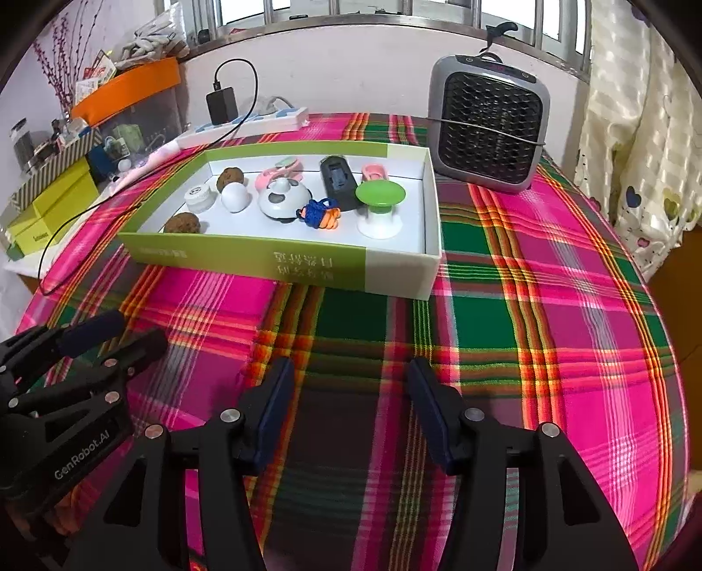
- Tell me how far it is between the green-topped stand near x=379, y=206 and the grey fan heater near x=489, y=123.
(A) 0.6 in
(B) 2.8 in
(C) 1.3 in
(D) 5.7 in
- D
- closer one? the point at x=202, y=395 / the green-topped stand near x=379, y=206
(A) the green-topped stand near x=379, y=206
(B) the point at x=202, y=395
- B
- Say how far the point at x=518, y=269 is from the point at x=493, y=289.
(A) 0.8 in
(B) 1.3 in
- B
- what depth is the grey fan heater near x=489, y=123 at
(A) 7.1 in
(B) 13.0 in
- A
